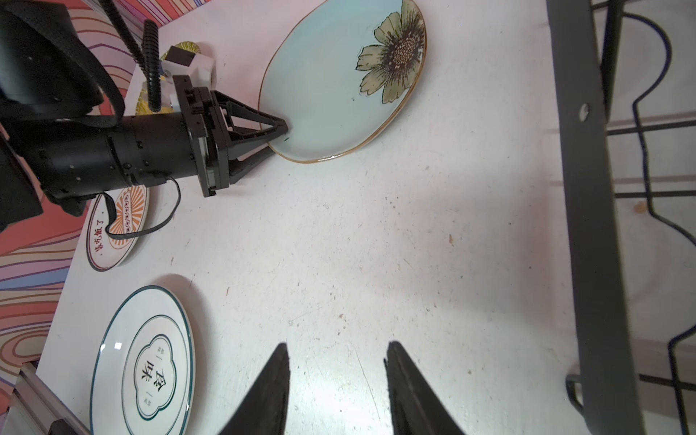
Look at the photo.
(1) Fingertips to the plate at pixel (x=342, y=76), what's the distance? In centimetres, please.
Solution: Looks like 28 centimetres.
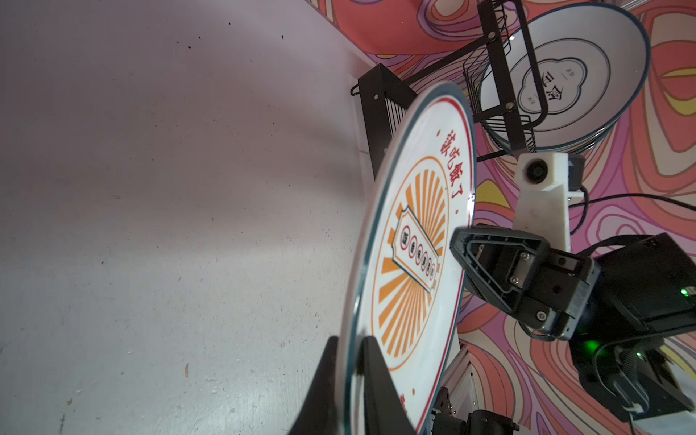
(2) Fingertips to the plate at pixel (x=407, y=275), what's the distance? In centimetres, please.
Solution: Looks like 5 centimetres.
